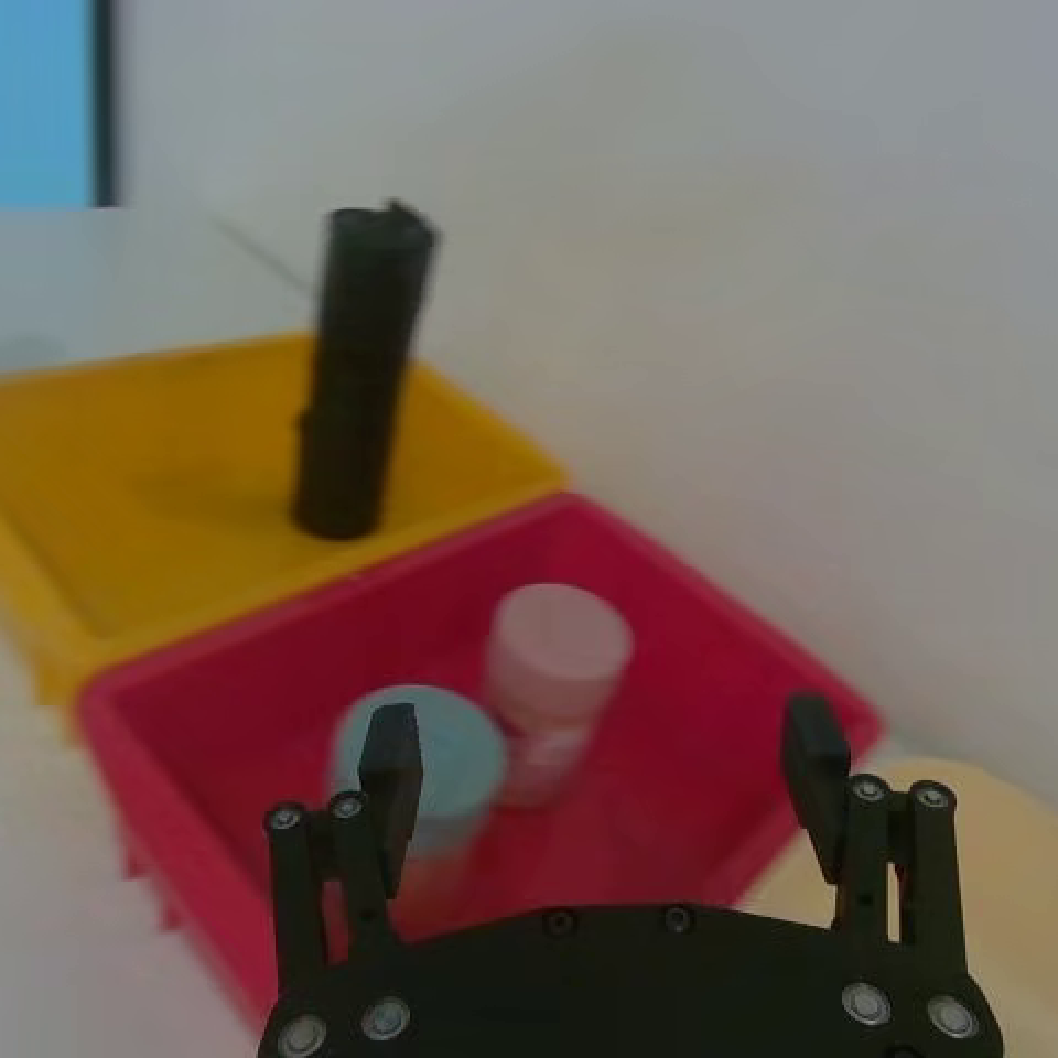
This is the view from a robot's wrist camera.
Give me the longest visible dimension of the slimmer black roll. In m, please. Answer: Approx. 0.16 meters.
What's the depth of the slimmer black roll in this frame, in m? Answer: Approx. 0.36 meters.
Determine whether the slimmer black roll is narrower than 0.024 meters. Reply YES or NO. Answer: NO.
camera to the red plastic bin distance pls
In m, please. Answer: Approx. 0.30 meters.
